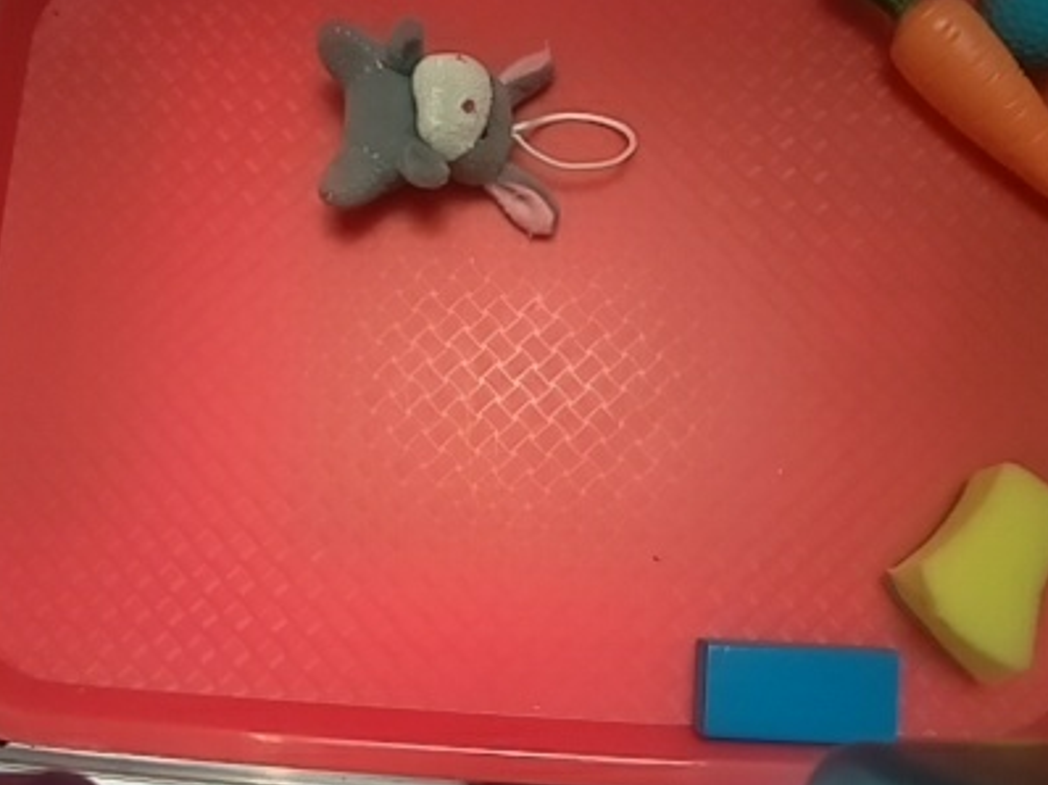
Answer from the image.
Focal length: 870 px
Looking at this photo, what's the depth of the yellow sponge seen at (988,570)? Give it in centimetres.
It's about 27.4 centimetres away.
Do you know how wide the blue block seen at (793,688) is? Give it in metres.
Roughly 0.032 metres.
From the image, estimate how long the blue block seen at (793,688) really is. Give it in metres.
It measures roughly 0.068 metres.
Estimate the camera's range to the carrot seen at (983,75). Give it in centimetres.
It's 29.0 centimetres away.
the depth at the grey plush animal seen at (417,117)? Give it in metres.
Its depth is about 0.289 metres.
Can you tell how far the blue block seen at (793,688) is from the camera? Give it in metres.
I'd say 0.286 metres.
